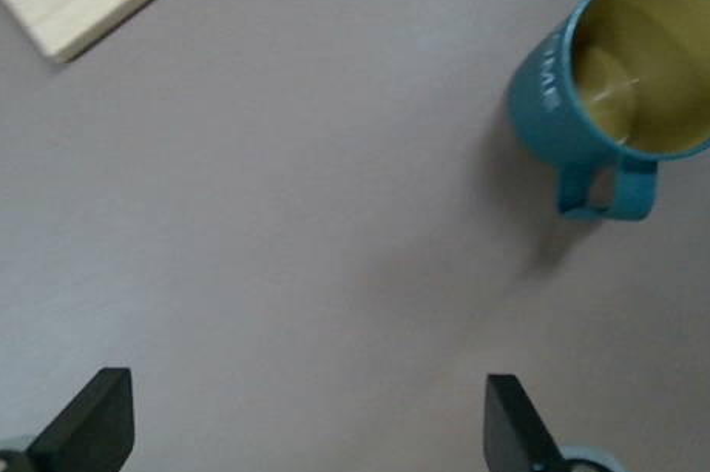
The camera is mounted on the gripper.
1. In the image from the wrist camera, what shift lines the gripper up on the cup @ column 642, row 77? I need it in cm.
right by 17.4 / up by 10.4
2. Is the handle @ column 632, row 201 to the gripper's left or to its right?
right
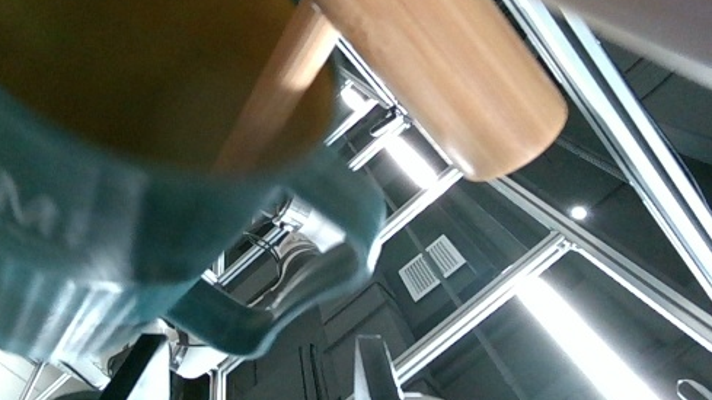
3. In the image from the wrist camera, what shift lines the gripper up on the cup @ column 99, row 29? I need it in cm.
left by 4.0 / up by 10.0
